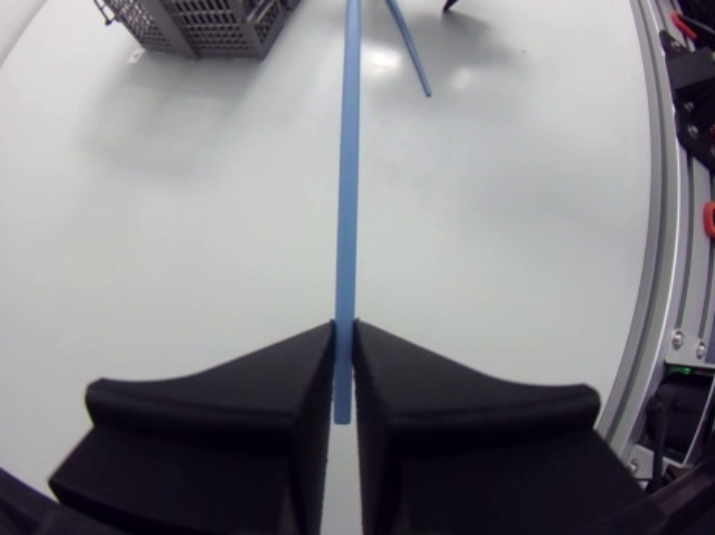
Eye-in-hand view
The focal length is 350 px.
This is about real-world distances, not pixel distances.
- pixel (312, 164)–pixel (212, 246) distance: 3.6 in
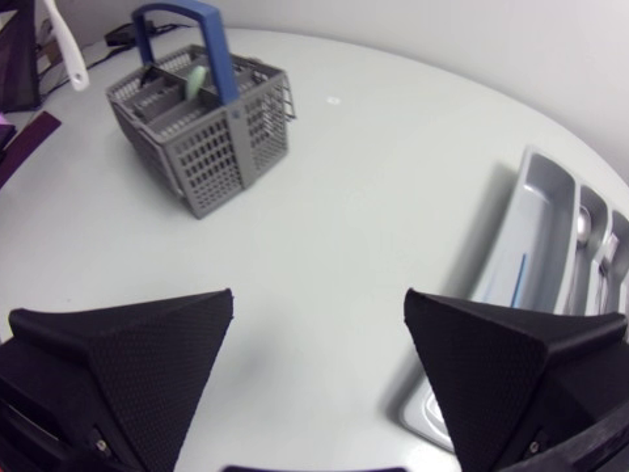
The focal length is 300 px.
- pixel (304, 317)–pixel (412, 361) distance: 4.0 in
